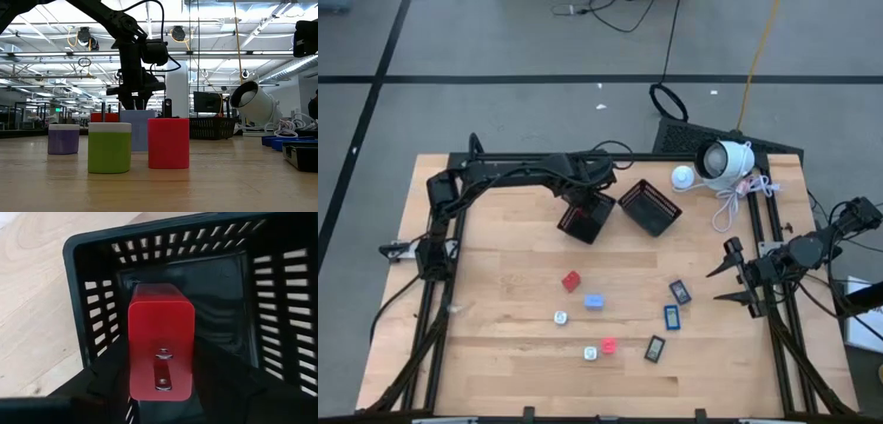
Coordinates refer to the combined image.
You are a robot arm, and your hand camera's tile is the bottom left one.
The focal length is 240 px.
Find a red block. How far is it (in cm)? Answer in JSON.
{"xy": [161, 337], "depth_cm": 9.9}
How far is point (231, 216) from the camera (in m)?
0.10
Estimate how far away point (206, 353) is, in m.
0.09
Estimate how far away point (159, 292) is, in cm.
12.0
